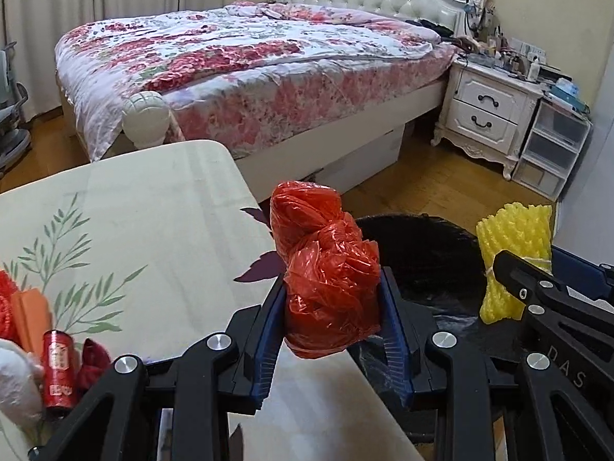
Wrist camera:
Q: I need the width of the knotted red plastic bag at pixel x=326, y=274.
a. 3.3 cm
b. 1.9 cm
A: a
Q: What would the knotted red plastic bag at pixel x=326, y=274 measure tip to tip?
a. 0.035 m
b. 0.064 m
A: b
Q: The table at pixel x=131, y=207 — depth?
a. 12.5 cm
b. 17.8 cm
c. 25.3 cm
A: c
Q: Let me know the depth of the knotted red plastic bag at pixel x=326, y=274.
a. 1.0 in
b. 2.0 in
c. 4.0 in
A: c
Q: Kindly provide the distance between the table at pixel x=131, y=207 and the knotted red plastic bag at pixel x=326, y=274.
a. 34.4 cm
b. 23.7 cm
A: b
